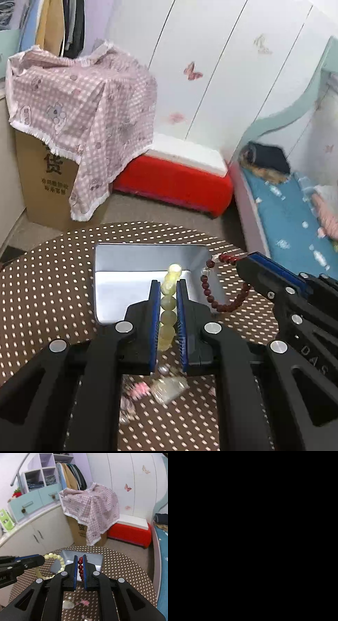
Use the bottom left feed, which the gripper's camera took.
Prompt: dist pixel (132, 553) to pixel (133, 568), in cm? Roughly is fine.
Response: 106cm

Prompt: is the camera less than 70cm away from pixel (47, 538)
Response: no

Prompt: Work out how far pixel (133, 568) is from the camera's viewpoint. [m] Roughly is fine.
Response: 0.23m

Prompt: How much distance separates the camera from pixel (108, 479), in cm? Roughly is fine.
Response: 106cm

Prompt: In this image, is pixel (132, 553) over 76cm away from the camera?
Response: yes

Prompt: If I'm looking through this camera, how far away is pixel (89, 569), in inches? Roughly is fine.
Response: 3in

